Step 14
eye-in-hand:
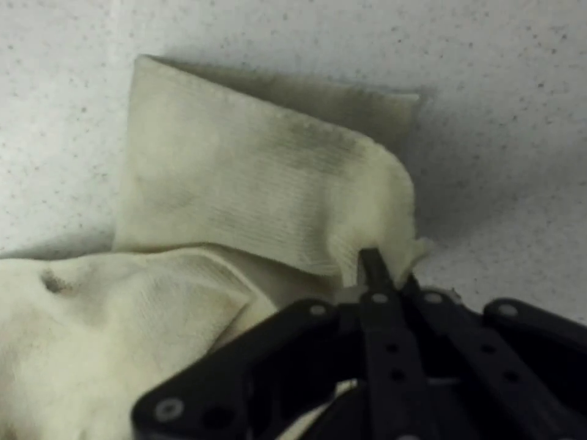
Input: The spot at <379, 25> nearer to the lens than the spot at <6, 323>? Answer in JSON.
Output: {"result": true}
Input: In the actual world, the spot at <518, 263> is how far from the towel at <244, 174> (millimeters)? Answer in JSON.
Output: {"result_mm": 150}
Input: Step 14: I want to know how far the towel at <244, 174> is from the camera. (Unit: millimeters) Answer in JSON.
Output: {"result_mm": 202}
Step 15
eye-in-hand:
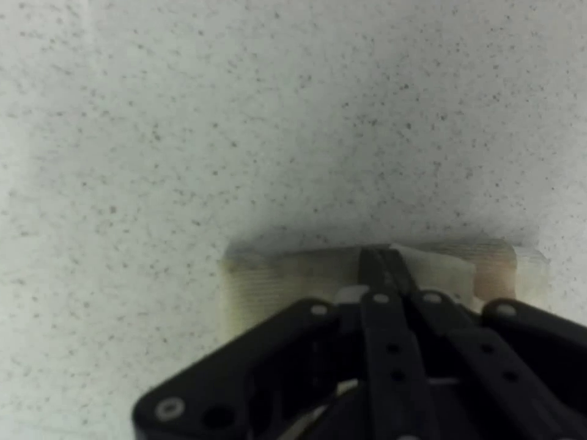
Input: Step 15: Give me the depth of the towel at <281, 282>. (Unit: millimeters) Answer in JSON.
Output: {"result_mm": 176}
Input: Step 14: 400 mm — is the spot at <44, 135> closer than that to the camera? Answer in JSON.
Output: {"result": true}
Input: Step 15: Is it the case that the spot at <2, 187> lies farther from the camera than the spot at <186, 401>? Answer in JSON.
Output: {"result": true}
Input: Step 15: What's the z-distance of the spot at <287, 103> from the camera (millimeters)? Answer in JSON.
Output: {"result_mm": 183}
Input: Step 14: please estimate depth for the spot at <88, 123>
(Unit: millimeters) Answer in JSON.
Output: {"result_mm": 206}
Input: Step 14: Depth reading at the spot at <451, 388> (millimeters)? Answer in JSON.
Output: {"result_mm": 94}
